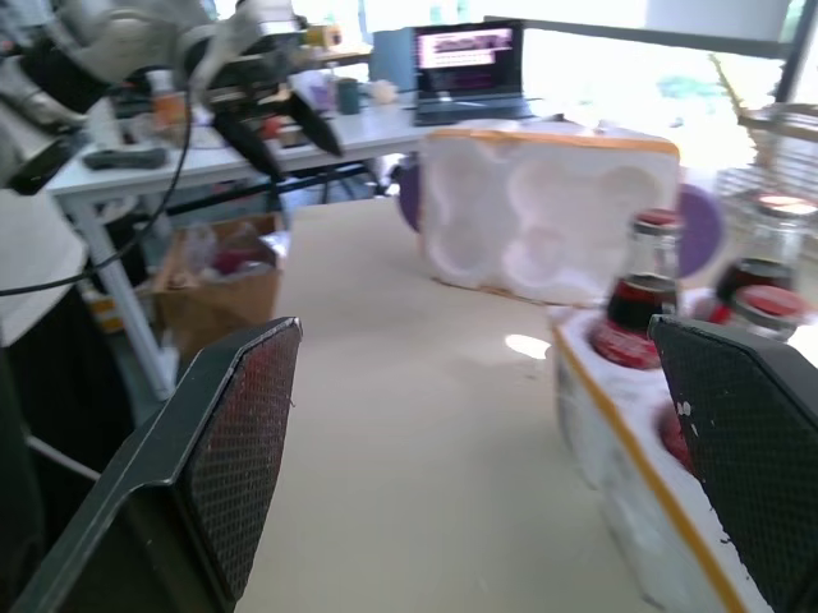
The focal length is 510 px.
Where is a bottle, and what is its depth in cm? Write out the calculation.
Pixel: (646, 293)
Opposite edges: (620, 364), (669, 211)
Apparent size = sqrt((669 - 620)^2 + (364 - 211)^2) = 161 px
True size: about 9.8 cm
Depth = focal length * true size / apparent size = 510 * 9.8 / 161 = 31.0 cm
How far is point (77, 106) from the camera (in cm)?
40.4
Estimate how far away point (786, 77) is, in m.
0.955
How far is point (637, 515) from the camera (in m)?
0.279
